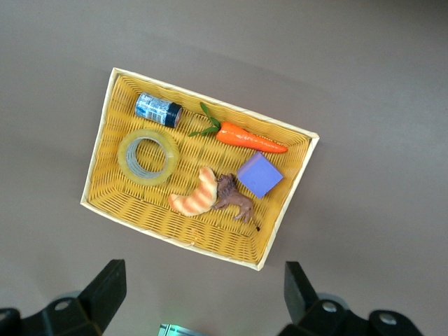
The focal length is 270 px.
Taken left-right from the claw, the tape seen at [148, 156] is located 149 millimetres to the left.
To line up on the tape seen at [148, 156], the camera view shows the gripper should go up.
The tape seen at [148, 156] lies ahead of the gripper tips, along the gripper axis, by 420 millimetres.
